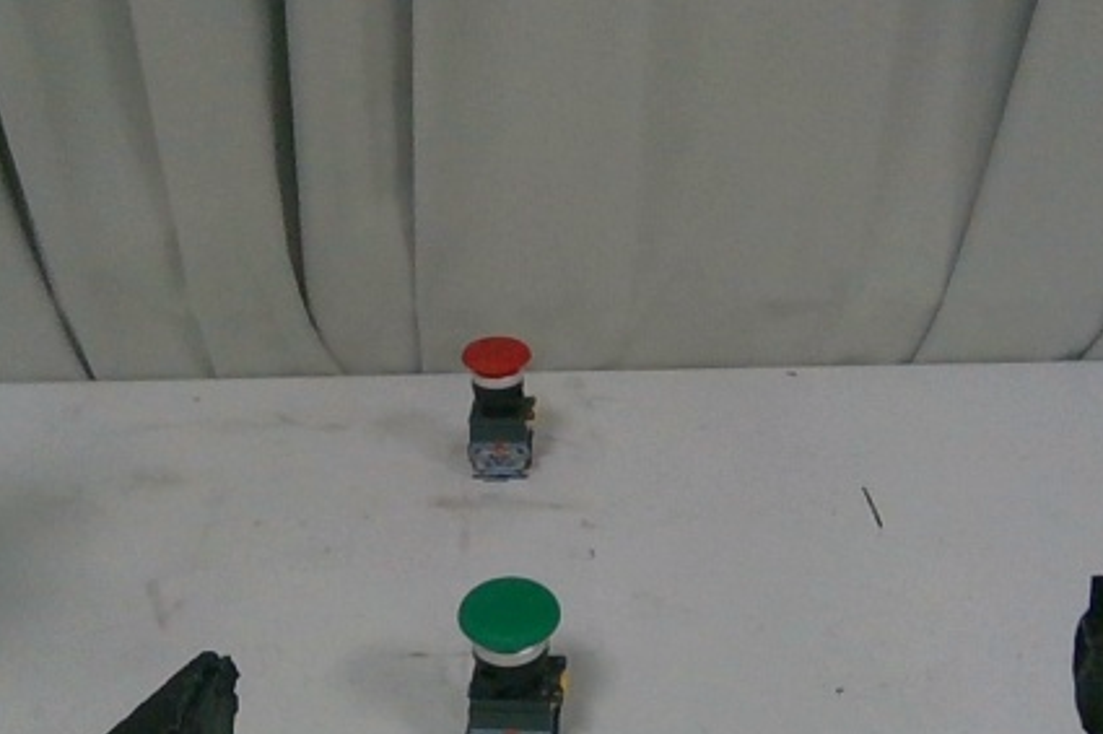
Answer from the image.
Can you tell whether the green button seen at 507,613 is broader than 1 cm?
Yep
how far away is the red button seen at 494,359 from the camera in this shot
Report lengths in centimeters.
~57.0 cm
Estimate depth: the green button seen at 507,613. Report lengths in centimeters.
~38.5 cm
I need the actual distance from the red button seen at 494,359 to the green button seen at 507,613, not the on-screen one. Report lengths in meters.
~0.214 m
